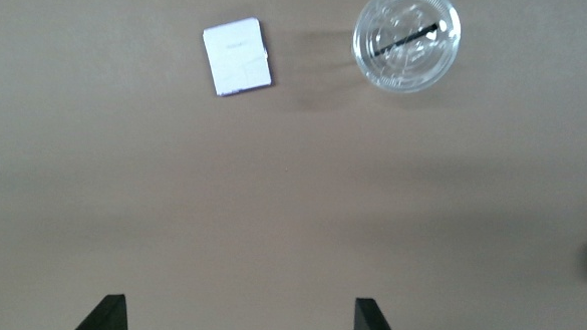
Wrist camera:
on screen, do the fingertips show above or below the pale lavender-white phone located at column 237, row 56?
Below.
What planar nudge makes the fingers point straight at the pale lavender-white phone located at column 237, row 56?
Left 0.029 metres, then up 0.162 metres.
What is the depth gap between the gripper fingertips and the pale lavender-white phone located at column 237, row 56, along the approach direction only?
Approx. 0.364 metres.
